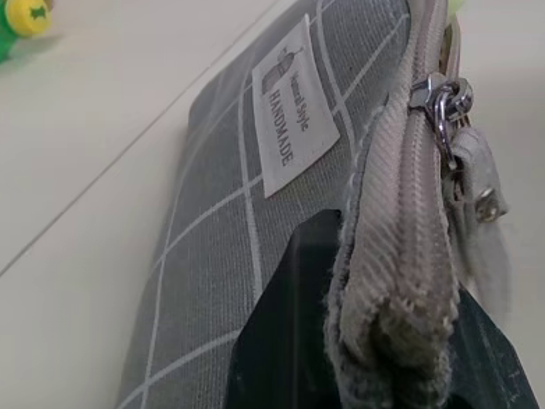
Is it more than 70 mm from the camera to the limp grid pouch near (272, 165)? Yep.
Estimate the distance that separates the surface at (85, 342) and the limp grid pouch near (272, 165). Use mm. 88 mm.
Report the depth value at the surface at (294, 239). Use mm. 78 mm.
